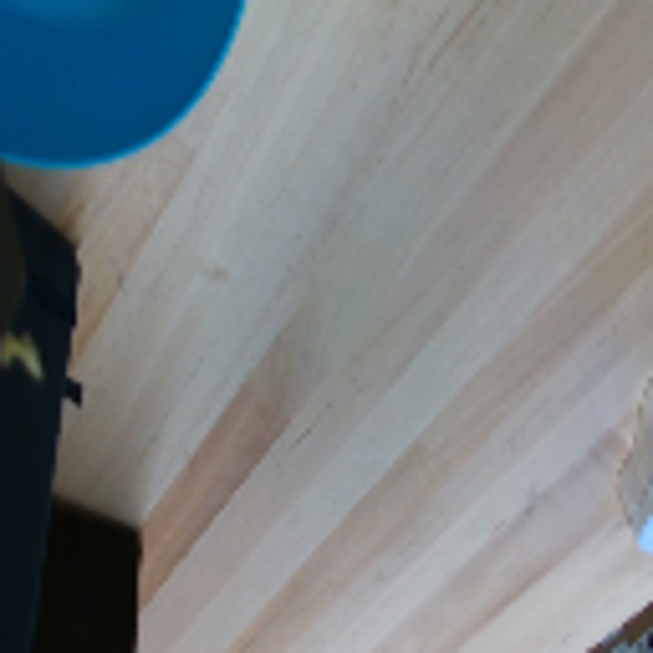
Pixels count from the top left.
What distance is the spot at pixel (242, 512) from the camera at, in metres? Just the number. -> 0.341
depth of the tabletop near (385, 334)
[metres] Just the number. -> 0.294
